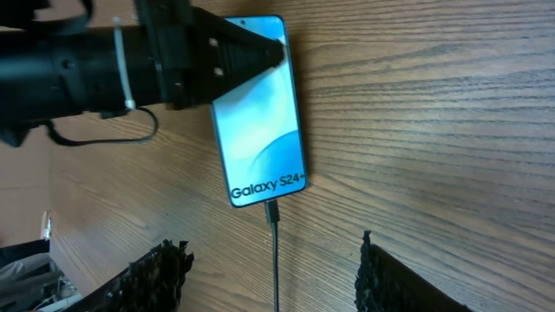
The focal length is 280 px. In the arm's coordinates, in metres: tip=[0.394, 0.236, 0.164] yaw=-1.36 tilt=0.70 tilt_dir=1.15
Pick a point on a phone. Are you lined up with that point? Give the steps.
Phone: at (255, 112)
Spot straight below the gripper: (391, 190)
Error right in the picture ≈ -0.096 m
Error up in the picture ≈ 0.066 m
Picture right, in the arm's axes = (cos(yaw), sin(yaw)) = (cos(-1.36), sin(-1.36)) = (0.209, -0.978)
Picture up, in the arm's axes = (-sin(yaw), cos(yaw)) = (0.978, 0.209)
Move = error right * picture right + error up * picture up = -0.096 * (0.209, -0.978) + 0.066 * (0.978, 0.209) = (0.044, 0.108) m
New position = tip + move = (0.394, 0.236) + (0.044, 0.108) = (0.438, 0.344) m
Distance to move = sqrt(0.044^2 + 0.108^2) = 0.117 m
Lined up (within 0.02 m)? 0.117 >= 0.02, so no
